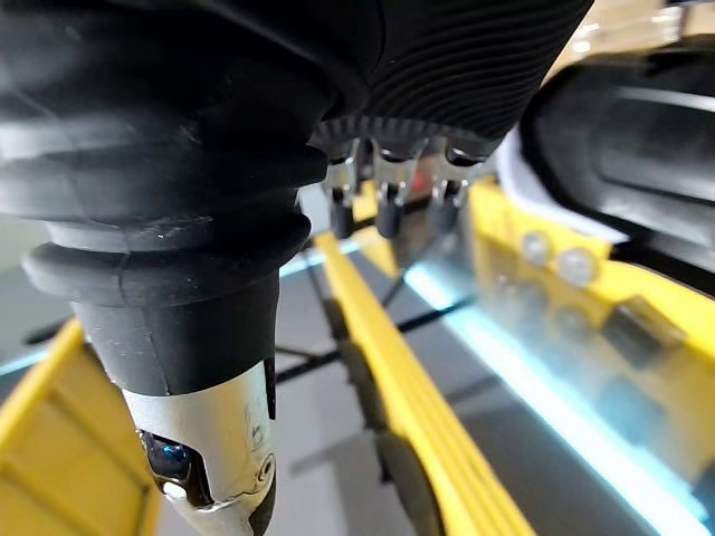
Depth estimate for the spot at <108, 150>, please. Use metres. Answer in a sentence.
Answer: Its depth is about 0.043 metres.
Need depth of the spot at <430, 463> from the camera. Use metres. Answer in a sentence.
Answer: It's 0.421 metres away.
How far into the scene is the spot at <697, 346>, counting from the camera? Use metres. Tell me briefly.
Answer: About 0.536 metres.
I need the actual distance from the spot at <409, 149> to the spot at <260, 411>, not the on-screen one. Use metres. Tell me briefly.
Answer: Around 0.111 metres, point to point.
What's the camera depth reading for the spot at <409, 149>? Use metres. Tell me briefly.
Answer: Roughly 0.136 metres.
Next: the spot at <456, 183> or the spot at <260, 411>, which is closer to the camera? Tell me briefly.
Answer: The spot at <260, 411>, by the look of it.
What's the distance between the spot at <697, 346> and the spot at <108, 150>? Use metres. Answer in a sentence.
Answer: I'd say 0.780 metres.
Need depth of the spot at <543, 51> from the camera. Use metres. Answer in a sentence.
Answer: It's about 0.071 metres away.
